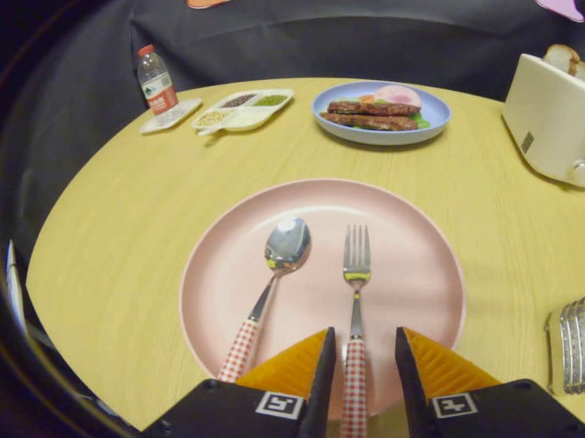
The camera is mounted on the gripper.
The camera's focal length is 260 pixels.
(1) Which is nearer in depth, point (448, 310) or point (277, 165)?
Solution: point (448, 310)
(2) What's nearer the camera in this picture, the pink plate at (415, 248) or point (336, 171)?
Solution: pink plate at (415, 248)
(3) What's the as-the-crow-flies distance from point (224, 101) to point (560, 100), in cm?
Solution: 54.6
